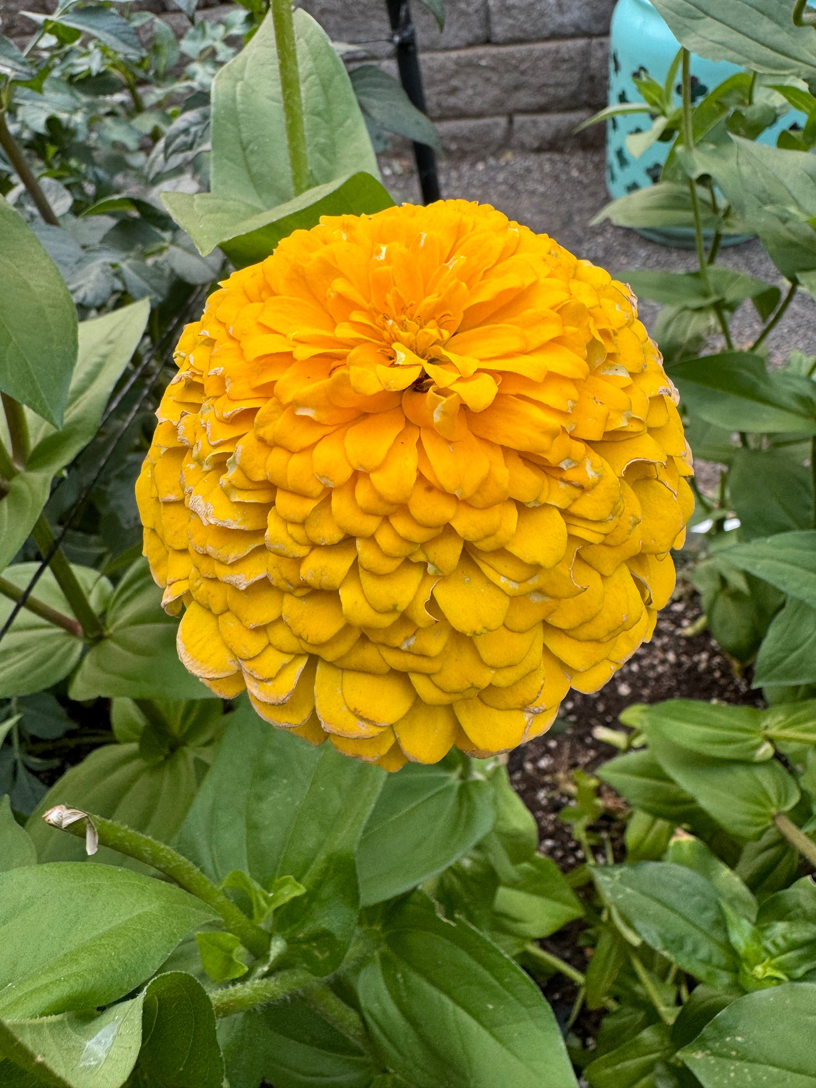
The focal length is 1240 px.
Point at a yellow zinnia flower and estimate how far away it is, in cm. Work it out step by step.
Pixel: (415, 483)
Edge pixels: (285, 727), (546, 239)
Span in the image = sqrt((546 - 285)^2 + (727 - 239)^2) = 553 px
Actual span ≈ 10.8 cm
Depth = focal length * actual span / span in the image = 1240 * 10.8 / 553 = 24.2 cm
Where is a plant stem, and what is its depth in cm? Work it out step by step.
Pixel: (175, 874)
Edge pixels: (58, 806), (310, 976)
Span in the image = sqrt((310 - 58)^2 + (976 - 806)^2) = 304 px
Actual span ≈ 6.1 cm
Depth = focal length * actual span / span in the image = 1240 * 6.1 / 304 = 24.9 cm
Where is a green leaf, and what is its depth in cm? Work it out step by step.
Pixel: (286, 828)
Edge pixels: (234, 713), (343, 954)
Span in the image = sqrt((343 - 234)^2 + (954 - 713)^2) = 265 px
Actual span ≈ 6.5 cm
Depth = focal length * actual span / span in the image = 1240 * 6.5 / 265 = 30.4 cm
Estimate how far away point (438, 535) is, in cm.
23.5
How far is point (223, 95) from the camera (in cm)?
33.9
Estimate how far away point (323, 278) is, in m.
0.250
